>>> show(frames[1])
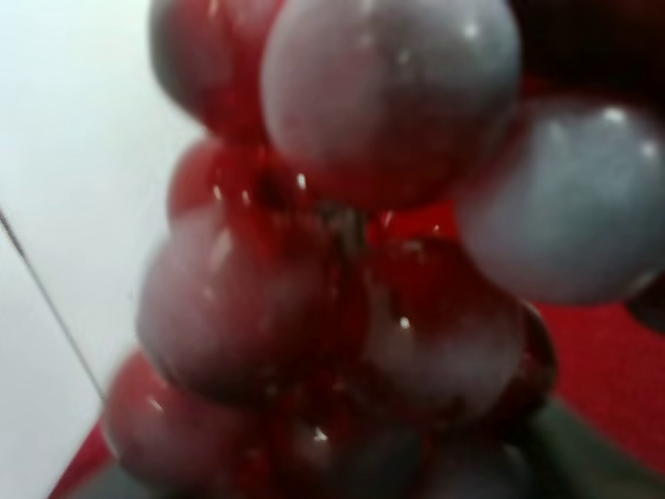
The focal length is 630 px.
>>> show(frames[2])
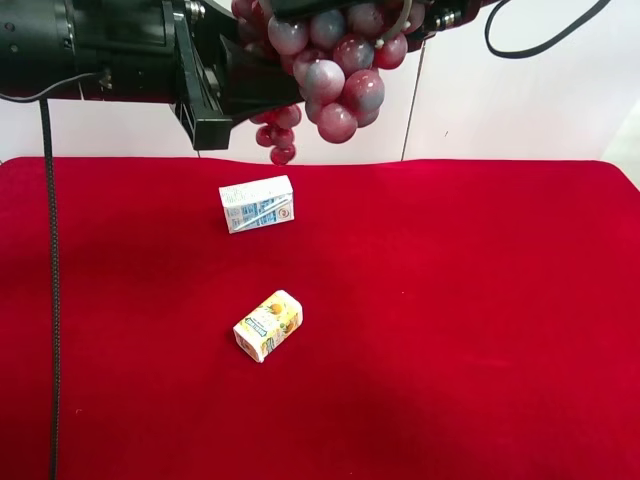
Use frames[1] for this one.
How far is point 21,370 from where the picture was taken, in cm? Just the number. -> 48.7
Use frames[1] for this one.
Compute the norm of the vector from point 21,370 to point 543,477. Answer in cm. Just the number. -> 48.4
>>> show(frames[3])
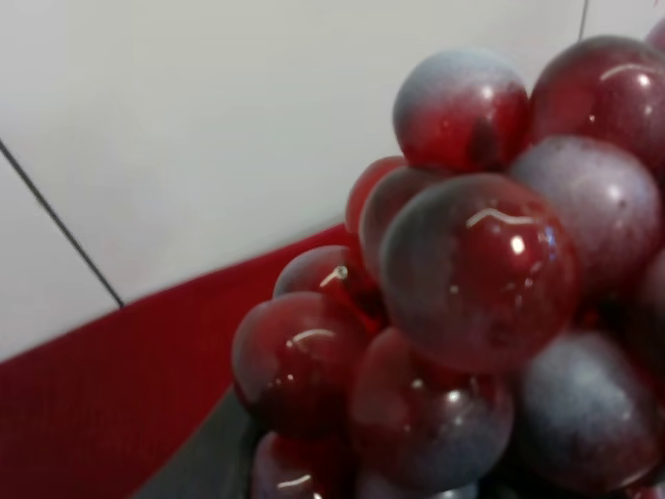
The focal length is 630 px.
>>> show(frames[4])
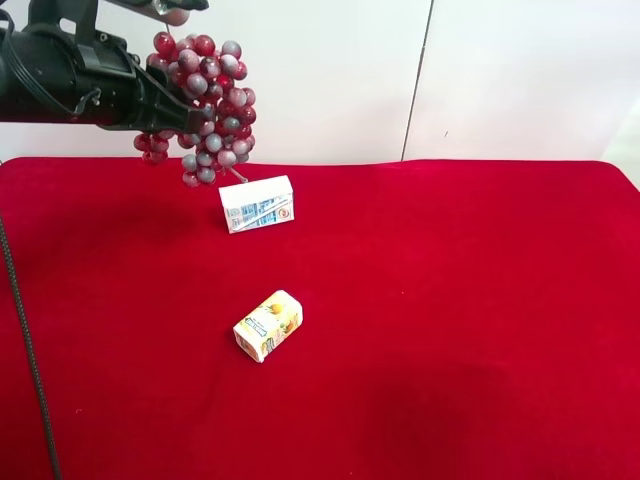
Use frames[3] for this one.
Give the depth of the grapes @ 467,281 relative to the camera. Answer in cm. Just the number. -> 6.4
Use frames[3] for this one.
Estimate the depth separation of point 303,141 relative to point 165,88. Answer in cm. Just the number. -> 7.0
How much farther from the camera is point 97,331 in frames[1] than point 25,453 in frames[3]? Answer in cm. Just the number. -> 17.9
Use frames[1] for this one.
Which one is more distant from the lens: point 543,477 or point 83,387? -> point 83,387
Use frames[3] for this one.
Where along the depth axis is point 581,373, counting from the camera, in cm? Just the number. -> 7.5
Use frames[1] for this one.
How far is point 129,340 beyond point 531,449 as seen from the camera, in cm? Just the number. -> 50.5
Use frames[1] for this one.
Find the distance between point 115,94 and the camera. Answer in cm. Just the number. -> 57.2
